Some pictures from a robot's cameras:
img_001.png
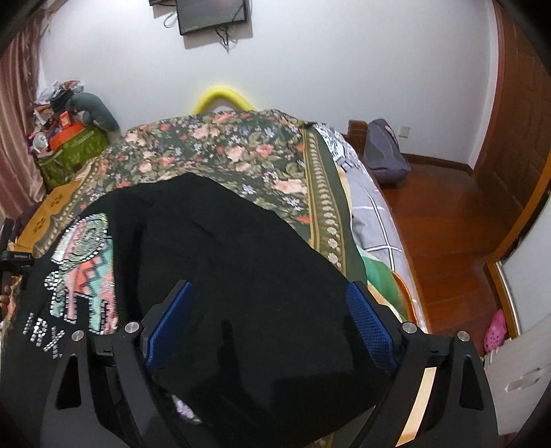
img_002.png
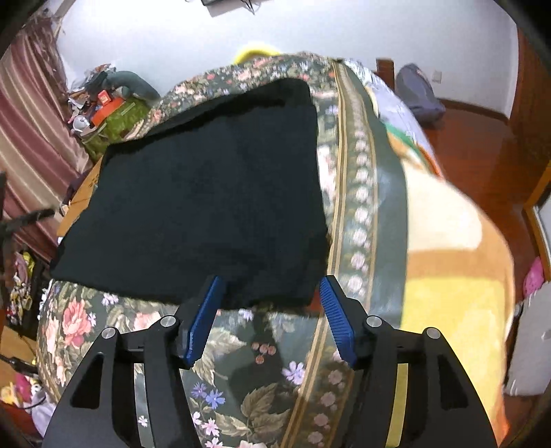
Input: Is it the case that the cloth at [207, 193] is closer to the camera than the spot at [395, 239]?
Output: no
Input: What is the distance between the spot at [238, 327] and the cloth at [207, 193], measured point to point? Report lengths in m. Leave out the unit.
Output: 0.112
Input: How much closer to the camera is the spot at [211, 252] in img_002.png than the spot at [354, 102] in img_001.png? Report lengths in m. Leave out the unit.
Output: 0.975
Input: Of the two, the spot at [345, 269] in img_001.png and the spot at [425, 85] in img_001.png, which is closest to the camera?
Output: spot at [345, 269] in img_001.png
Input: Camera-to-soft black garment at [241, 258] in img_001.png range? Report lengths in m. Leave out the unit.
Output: 0.190
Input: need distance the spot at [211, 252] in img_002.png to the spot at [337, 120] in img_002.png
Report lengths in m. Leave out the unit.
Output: 0.196
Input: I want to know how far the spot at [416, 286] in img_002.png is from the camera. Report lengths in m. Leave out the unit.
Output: 0.126
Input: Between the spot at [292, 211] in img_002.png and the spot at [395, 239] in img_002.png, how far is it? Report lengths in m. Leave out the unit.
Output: 0.085
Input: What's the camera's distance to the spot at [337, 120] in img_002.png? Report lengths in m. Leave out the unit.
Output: 0.214
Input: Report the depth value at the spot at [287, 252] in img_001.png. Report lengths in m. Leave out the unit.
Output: 0.195
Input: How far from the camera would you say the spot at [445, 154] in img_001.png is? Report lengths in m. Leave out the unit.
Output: 1.270
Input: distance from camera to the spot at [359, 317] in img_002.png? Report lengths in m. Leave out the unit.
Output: 0.074
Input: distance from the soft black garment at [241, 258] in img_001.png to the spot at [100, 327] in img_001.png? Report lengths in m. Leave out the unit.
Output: 0.164
